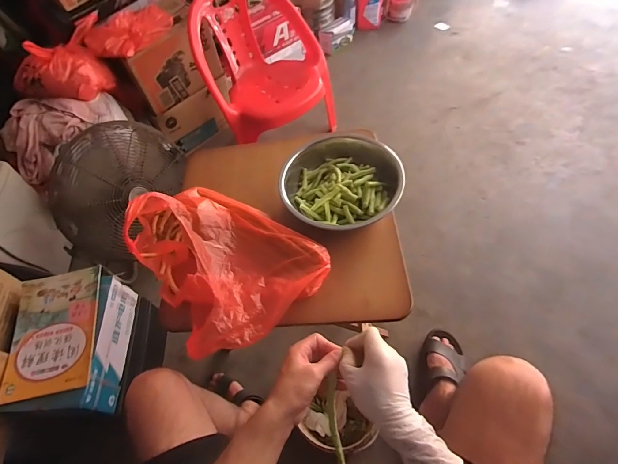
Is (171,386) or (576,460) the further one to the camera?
(576,460)

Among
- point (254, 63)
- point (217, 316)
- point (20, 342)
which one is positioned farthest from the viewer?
point (254, 63)

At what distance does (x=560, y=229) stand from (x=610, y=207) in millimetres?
140

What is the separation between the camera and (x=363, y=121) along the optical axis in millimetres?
1638

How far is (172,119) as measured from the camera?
142.6 cm

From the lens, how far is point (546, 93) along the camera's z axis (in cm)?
165.7

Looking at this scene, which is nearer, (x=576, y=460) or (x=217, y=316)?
(x=217, y=316)

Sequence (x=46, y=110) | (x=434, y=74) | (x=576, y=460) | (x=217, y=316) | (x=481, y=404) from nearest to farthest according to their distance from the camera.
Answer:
(x=481, y=404)
(x=217, y=316)
(x=576, y=460)
(x=46, y=110)
(x=434, y=74)

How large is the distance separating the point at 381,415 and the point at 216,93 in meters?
1.113

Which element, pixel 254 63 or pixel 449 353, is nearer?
pixel 449 353

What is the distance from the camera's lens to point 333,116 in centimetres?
158.4

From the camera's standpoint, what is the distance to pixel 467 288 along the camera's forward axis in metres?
1.183

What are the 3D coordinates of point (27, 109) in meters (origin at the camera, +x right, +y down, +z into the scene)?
(-0.960, -0.417, 1.083)

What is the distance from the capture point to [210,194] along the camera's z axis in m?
0.705

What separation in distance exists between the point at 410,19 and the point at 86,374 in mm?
2305

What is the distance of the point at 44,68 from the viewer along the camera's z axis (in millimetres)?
1082

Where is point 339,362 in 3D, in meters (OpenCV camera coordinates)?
(0.040, 0.186, 0.507)

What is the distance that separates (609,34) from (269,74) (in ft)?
5.491

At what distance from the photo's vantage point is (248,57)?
55.59 inches

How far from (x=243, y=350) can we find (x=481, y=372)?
73.2 centimetres

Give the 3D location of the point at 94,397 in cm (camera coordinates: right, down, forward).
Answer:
(-49.3, 37.8, 74.6)

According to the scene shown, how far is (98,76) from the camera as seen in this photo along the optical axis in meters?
1.161

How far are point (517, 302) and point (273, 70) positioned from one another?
1201mm
